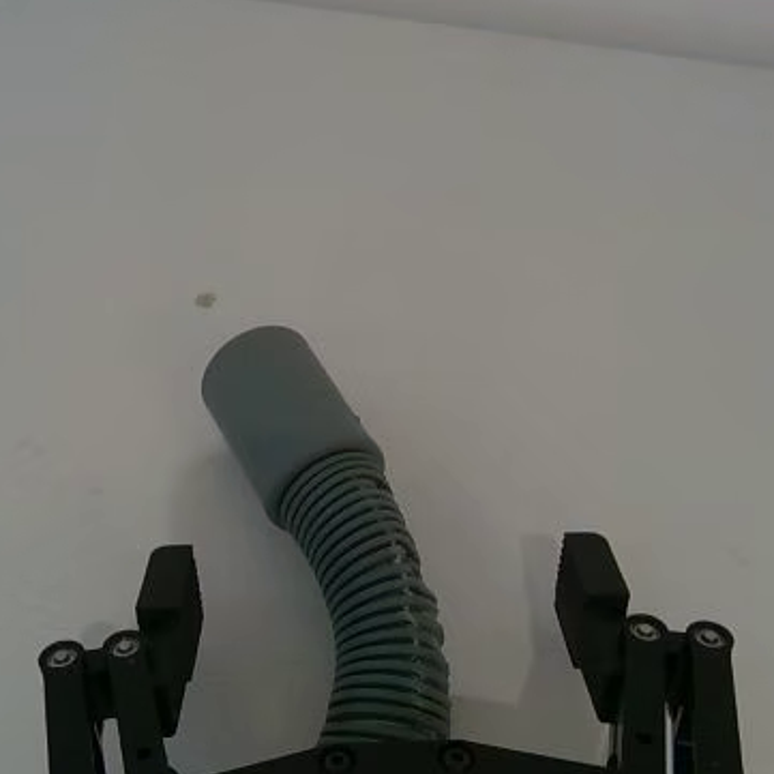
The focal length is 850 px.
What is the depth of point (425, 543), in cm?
18.1
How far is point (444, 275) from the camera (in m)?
0.224
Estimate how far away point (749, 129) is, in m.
0.256
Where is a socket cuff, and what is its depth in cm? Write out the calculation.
Position in the image: (269, 393)
Endpoints: (230, 446), (334, 386)
Span in the image = √((334 - 230)² + (446 - 386)²) = 120 px
True span ≈ 2.5 cm
Distance = focal length · true span / span in the image = 850 · 2.5 / 120 = 17.7 cm
